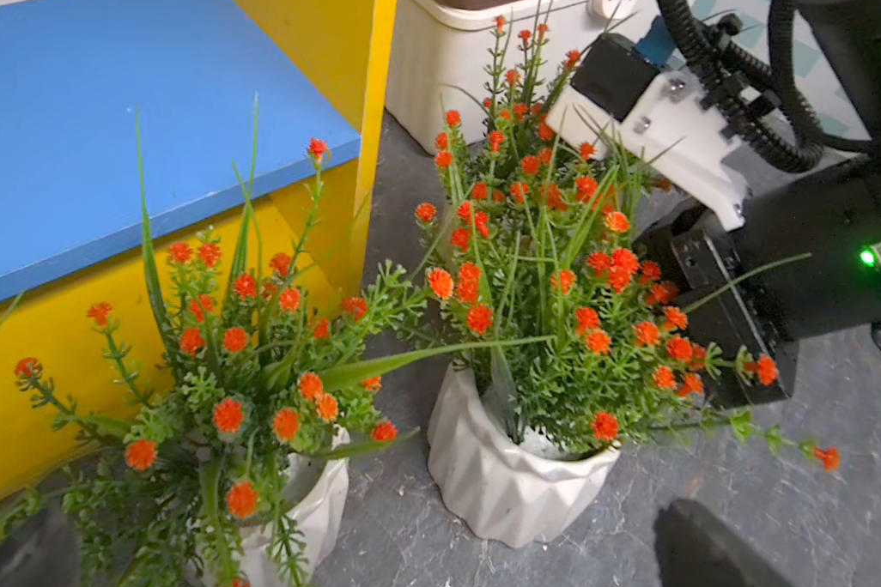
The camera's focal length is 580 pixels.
Input: how far sideways is the white ribbed pot at pixel column 512, row 483 from the tool tip
Output: right 7.0 centimetres
Input: Moving forward 30 centimetres along where it's aimed, does the hand stay short of the white ribbed pot at pixel column 512, row 483?
Output: no
